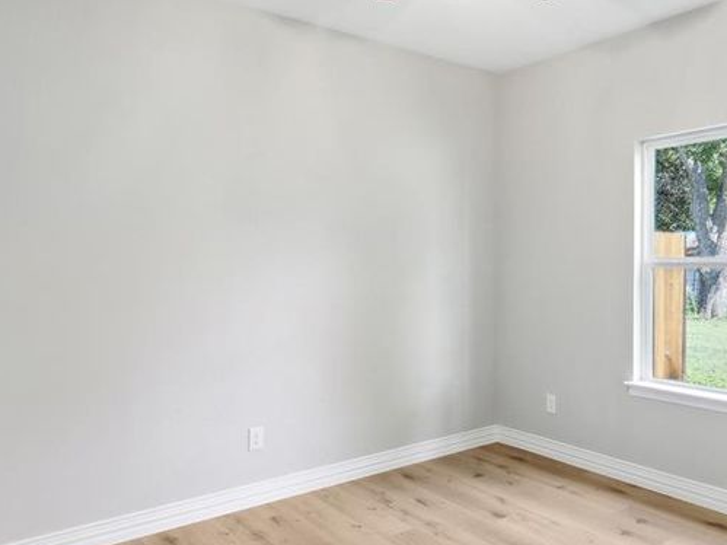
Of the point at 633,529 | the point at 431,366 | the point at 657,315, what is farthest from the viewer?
the point at 431,366

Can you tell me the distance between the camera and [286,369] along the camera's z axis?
3.58 metres

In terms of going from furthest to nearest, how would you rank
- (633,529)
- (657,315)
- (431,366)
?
(431,366) > (657,315) > (633,529)

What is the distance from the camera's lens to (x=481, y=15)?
3.36 meters

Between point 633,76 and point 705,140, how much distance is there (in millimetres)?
580

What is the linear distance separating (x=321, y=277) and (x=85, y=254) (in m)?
1.21

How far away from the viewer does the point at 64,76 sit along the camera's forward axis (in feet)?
9.71

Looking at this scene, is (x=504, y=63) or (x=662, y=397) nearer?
(x=662, y=397)

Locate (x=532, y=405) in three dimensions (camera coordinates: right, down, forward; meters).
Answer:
(1.14, 0.89, 4.18)

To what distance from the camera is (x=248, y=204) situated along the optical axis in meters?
3.45

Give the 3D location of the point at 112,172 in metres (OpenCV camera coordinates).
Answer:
(-1.14, -0.47, 3.08)

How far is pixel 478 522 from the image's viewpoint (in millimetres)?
3111

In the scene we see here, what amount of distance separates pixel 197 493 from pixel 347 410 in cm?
92

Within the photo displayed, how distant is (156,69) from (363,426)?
2255 mm

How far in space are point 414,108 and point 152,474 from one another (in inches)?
101

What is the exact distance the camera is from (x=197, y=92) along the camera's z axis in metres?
3.28

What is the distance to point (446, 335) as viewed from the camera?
422 cm

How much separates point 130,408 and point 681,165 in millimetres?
3132

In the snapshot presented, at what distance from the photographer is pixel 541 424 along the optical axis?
412 cm

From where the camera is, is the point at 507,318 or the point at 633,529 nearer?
the point at 633,529

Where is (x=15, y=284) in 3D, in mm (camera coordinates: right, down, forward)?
(-1446, 45, 2879)

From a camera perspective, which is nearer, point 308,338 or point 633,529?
point 633,529

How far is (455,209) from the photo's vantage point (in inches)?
167
